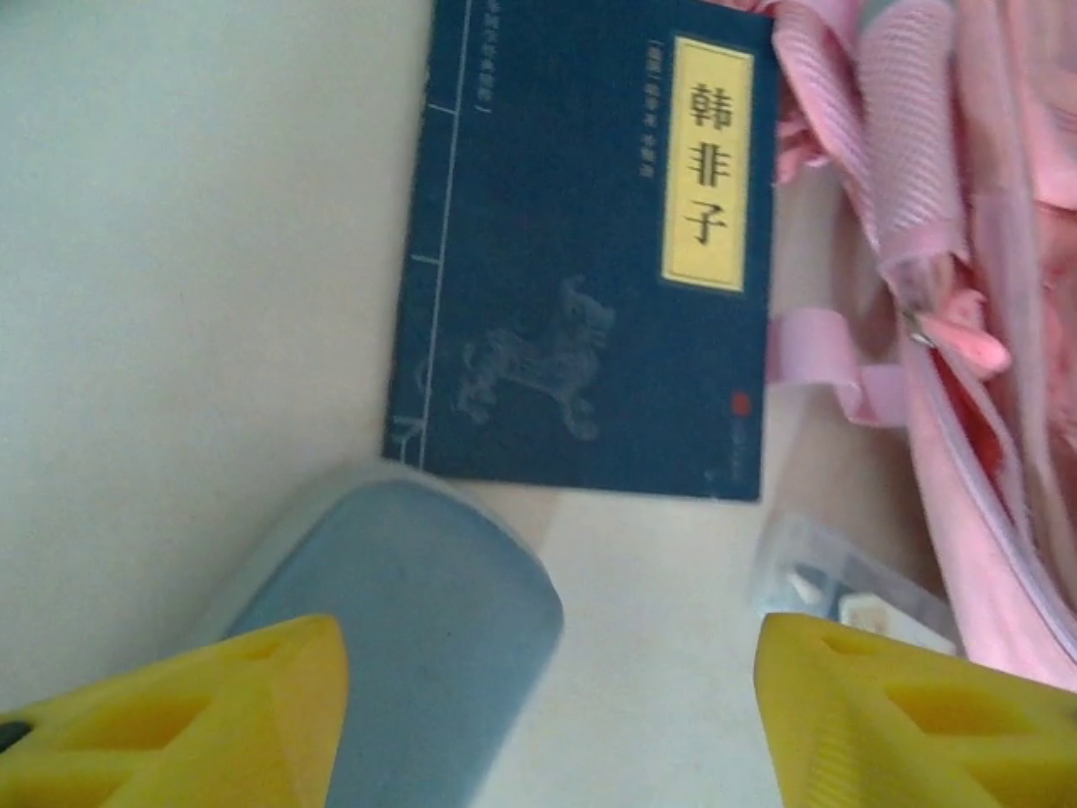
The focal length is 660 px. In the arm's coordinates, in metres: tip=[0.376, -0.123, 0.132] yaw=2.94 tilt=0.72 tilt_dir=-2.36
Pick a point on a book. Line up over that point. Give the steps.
Book: at (572, 337)
Going straight down, the gripper lands at: (413, 583)
Error right in the picture ≈ 0.057 m
Error up in the picture ≈ 0.072 m
Picture right, in the arm's axes = (cos(yaw), sin(yaw)) = (cos(2.94), sin(2.94)) = (-0.980, 0.200)
Picture up, in the arm's axes = (-sin(yaw), cos(yaw)) = (-0.200, -0.980)
Move = error right · picture right + error up · picture up = 0.057 · (-0.980, 0.200) + 0.072 · (-0.200, -0.980) = (-0.070, -0.059) m
Target = tip + move = (0.376, -0.123) + (-0.070, -0.059) = (0.306, -0.182) m
Length of the move = √((-0.070)² + (-0.059)²) = 0.092 m
Lined up before the move (within 0.02 m)? 0.092 ≥ 0.02, so no
